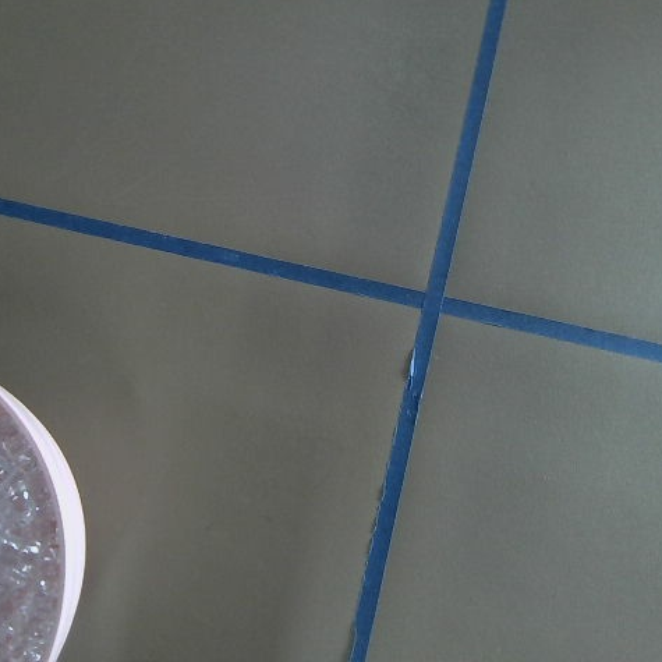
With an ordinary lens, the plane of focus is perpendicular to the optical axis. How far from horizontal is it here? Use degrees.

9

